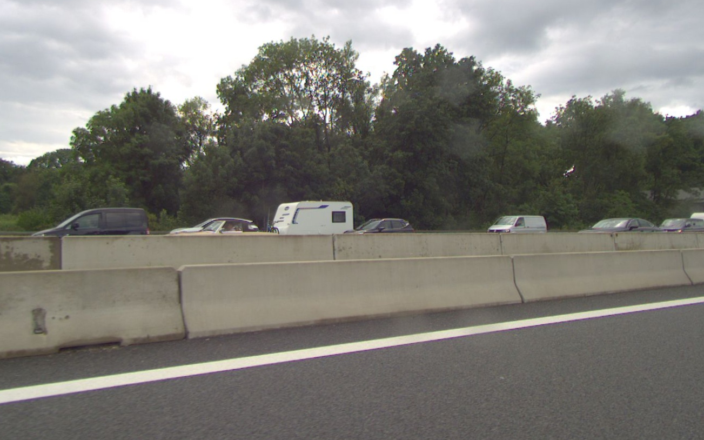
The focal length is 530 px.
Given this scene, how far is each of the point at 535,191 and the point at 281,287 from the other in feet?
260

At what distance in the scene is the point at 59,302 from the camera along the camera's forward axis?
531 centimetres

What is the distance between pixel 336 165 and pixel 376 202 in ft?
18.5

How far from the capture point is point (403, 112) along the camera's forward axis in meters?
54.8

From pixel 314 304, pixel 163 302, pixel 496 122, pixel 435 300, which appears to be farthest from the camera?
pixel 496 122

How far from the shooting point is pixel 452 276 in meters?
8.83

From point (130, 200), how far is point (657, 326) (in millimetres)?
47530

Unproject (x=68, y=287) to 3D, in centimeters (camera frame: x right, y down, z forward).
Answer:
(-299, 69, 534)

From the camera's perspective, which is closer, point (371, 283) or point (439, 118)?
point (371, 283)

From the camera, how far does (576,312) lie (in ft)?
27.3

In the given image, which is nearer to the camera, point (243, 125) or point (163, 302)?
point (163, 302)

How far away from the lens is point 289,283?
699 cm

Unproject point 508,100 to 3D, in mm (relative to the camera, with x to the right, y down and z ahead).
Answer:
(19805, -14735, 70381)

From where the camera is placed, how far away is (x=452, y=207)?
65.2m

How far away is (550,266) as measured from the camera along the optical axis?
10383 mm

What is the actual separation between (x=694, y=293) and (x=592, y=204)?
7704 cm

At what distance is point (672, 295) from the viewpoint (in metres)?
10.4

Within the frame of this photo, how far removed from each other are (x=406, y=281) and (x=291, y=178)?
133ft

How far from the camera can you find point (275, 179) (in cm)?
4830

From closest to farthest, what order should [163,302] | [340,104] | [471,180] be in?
1. [163,302]
2. [471,180]
3. [340,104]

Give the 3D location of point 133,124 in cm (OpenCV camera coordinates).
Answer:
(-2138, -897, 4988)

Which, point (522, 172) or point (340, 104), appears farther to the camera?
point (522, 172)

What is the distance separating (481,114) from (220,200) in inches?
1322
